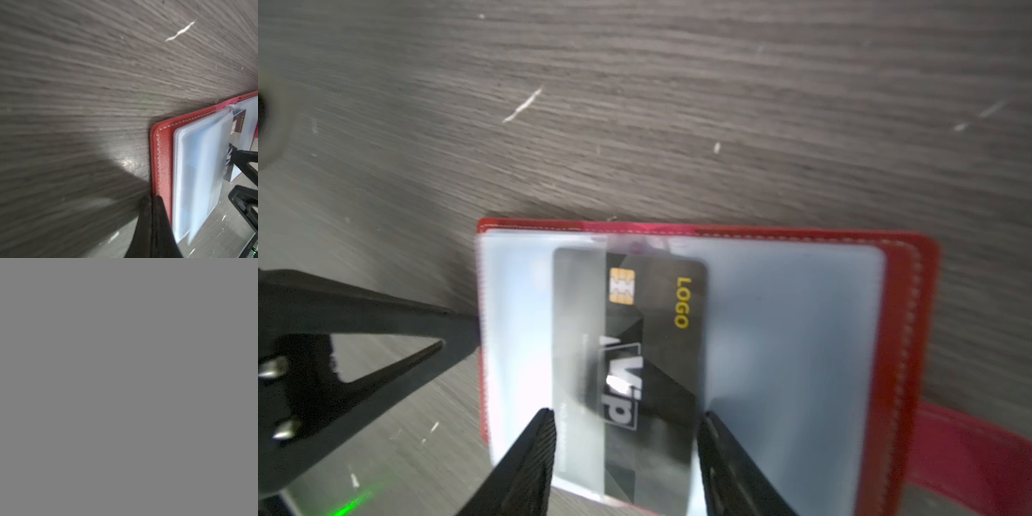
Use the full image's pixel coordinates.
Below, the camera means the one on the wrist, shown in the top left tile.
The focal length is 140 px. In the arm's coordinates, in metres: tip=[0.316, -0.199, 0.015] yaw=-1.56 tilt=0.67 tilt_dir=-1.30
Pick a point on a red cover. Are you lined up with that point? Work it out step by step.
Red cover: pixel (160, 156)
Where the gripper would land, going straight down: (147, 206)
Error right in the image ~ 0.004 m
Error up in the image ~ 0.036 m
Image right, in the arm's axes = (cos(yaw), sin(yaw)) = (cos(-1.56), sin(-1.56)) = (0.011, -1.000)
Image up, in the arm's axes = (-sin(yaw), cos(yaw)) = (1.000, 0.011)
Move = error right * image right + error up * image up = 0.004 * (0.011, -1.000) + 0.036 * (1.000, 0.011) = (0.036, -0.004) m
Goal = tip + move = (0.316, -0.199) + (0.036, -0.004) = (0.352, -0.203) m
Distance to move = sqrt(0.036**2 + (-0.004)**2) = 0.036 m
Lined up (within 0.02 m)? 0.036 >= 0.02, so no
